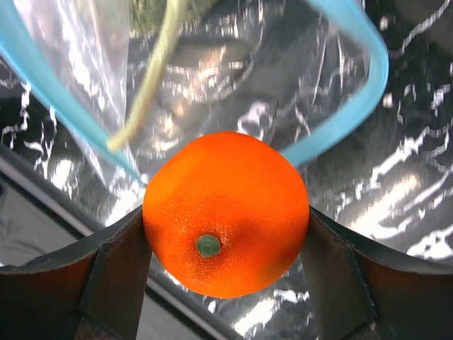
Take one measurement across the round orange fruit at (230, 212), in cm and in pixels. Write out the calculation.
Real size: about 6.8 cm
Edges: (170, 273), (284, 159)
Size in pixels = sqrt((284 - 170)^2 + (273 - 159)^2) = 161 px
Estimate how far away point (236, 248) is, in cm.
10.7
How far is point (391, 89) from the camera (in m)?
0.186
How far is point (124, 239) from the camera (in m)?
0.101
